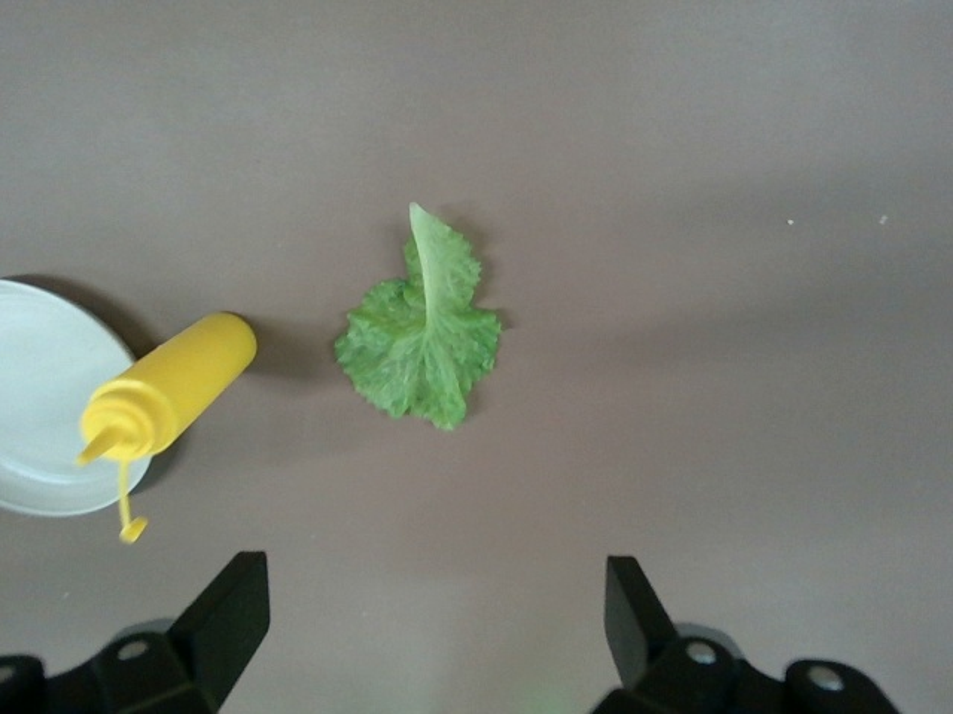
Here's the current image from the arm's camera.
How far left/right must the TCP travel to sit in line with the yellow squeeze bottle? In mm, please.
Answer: 164 mm to the left.
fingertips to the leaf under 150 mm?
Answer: No.
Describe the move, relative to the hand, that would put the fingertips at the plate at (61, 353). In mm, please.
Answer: 309 mm to the left, then 32 mm up, then 285 mm forward.
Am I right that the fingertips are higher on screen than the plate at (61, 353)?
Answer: No.
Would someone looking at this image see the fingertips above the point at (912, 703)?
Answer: Yes.
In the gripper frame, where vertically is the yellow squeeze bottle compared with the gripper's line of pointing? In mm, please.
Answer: 18 mm up.
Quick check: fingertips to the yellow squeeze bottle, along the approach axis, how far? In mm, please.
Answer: 140 mm.
